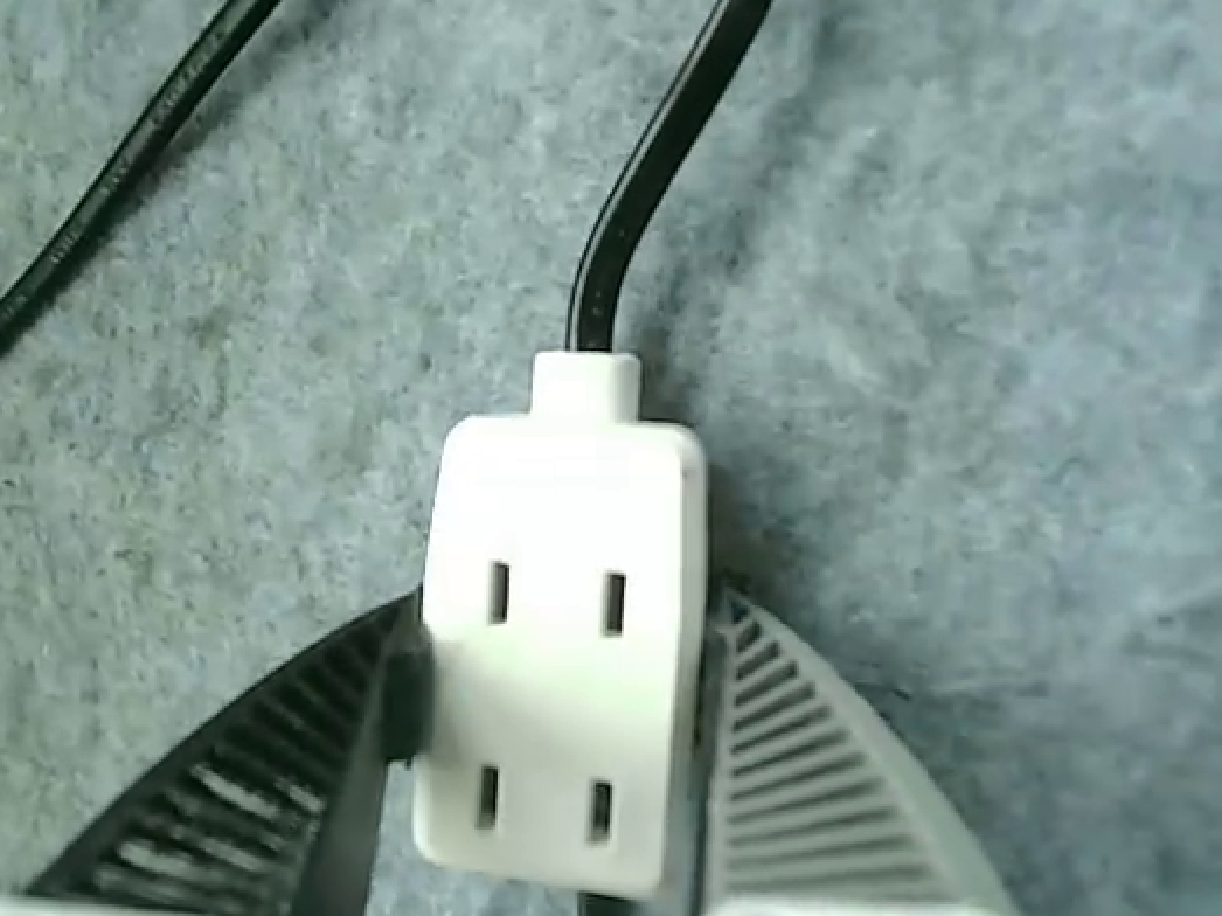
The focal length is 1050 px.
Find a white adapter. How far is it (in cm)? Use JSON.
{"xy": [564, 585], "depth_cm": 11.2}
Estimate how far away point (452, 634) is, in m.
0.116
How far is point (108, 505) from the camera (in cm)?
16.4
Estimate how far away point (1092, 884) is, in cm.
10.6
